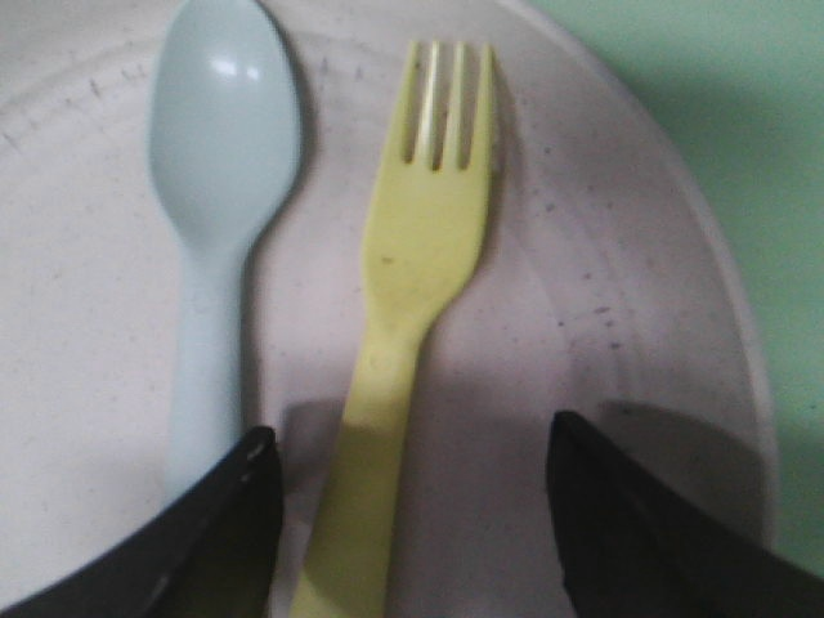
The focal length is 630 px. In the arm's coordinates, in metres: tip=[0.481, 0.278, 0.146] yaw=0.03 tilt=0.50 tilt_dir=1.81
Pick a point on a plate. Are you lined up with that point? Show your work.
Plate: at (601, 308)
Where the gripper would land: (431, 458)
Offset right in the image ≈ 0.036 m
Offset up in the image ≈ 0.030 m
Image right, in the arm's axes = (cos(yaw), sin(yaw)) = (cos(0.03), sin(0.03)) = (1.000, 0.030)
Image up, in the arm's axes = (-sin(yaw), cos(yaw)) = (-0.030, 1.000)
Move = offset right × image right + offset up × image up = 0.036 × (1.000, 0.030) + 0.030 × (-0.030, 1.000) = (0.035, 0.031) m
Goal = tip + move = (0.481, 0.278) + (0.035, 0.031) = (0.516, 0.309) m
Distance to move = √(0.035² + 0.031²) = 0.047 m
Lined up (within 0.02 m)? 0.047 ≥ 0.02, so no
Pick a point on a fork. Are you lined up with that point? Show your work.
Fork: at (430, 198)
Where the gripper would land: (431, 458)
Offset right in the image ≈ 0.002 m
Offset up in the image ≈ 0.053 m
Image right, in the arm's axes = (cos(yaw), sin(yaw)) = (cos(0.03), sin(0.03)) = (1.000, 0.030)
Image up, in the arm's axes = (-sin(yaw), cos(yaw)) = (-0.030, 1.000)
Move = offset right × image right + offset up × image up = 0.002 × (1.000, 0.030) + 0.053 × (-0.030, 1.000) = (0.000, 0.053) m
Goal = tip + move = (0.481, 0.278) + (0.000, 0.053) = (0.481, 0.331) m
Distance to move = √(0.000² + 0.053²) = 0.053 m
Lined up (within 0.02 m)? 0.053 ≥ 0.02, so no
